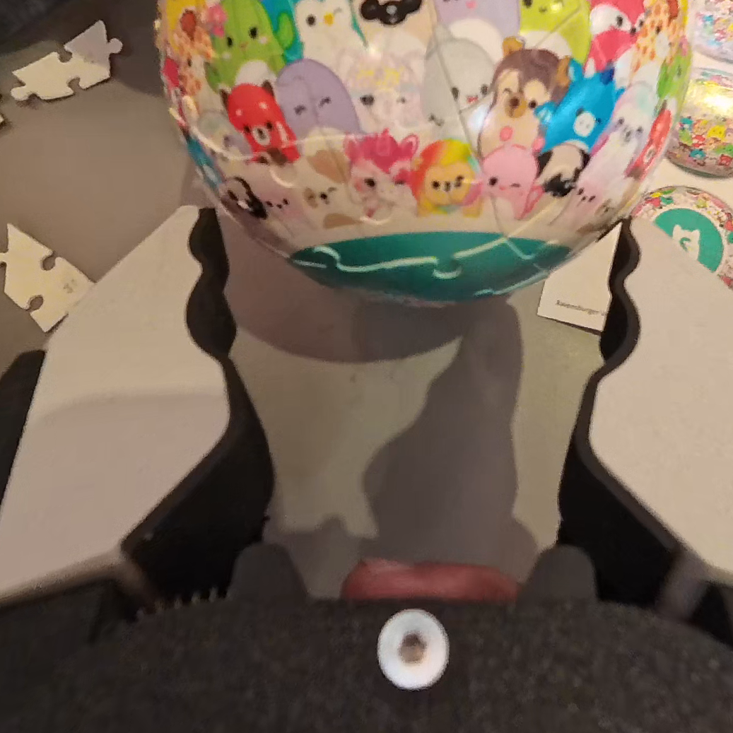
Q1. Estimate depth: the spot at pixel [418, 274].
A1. The camera sees the spot at pixel [418, 274] at a depth of 11.1 cm.

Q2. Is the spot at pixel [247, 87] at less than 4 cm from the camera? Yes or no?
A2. no

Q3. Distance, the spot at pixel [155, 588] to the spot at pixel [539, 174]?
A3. Straight-line distance, the spot at pixel [155, 588] to the spot at pixel [539, 174]: 8.1 cm.

